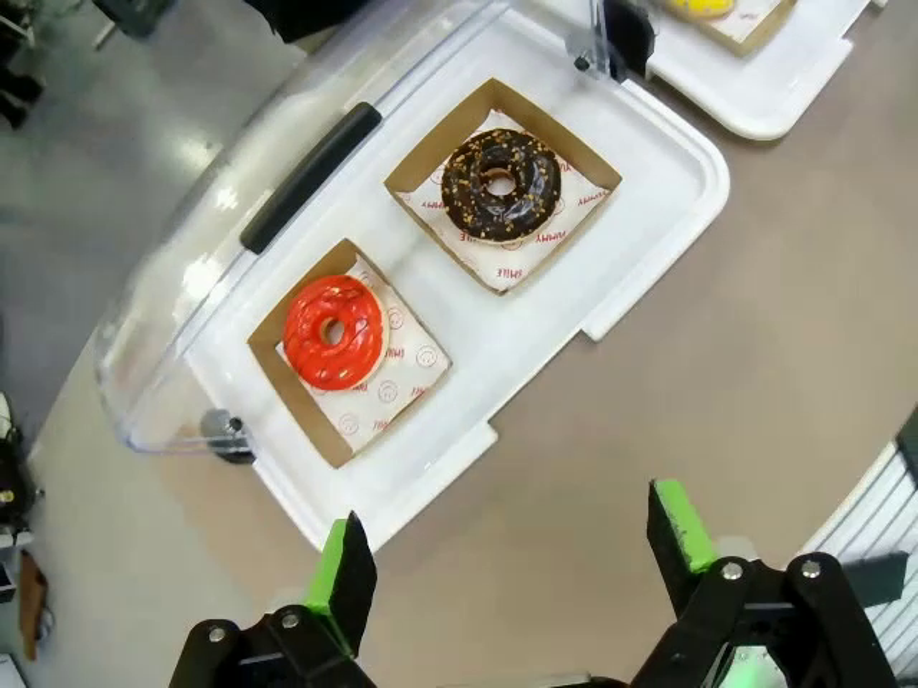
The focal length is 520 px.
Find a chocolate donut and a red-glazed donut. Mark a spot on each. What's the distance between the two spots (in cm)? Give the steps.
Chocolate donut: at (511, 154), depth ~ 39.2 cm
Red-glazed donut: at (330, 366), depth ~ 38.3 cm
Difference in the image plane ~ 21.8 cm
Depth difference = 39.2 - 38.3 = 0.9 cm
Straight-line distance = sqrt(difference in the image plane**2 + depth difference**2) = sqrt(21.8**2 + 0.9**2) = 21.8 cm
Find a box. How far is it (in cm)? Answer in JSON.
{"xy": [492, 96], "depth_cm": 40.4}
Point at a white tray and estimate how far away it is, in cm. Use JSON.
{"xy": [674, 189], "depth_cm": 38.8}
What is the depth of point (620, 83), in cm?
40.1
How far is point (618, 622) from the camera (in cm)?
36.5
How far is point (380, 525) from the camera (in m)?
0.383
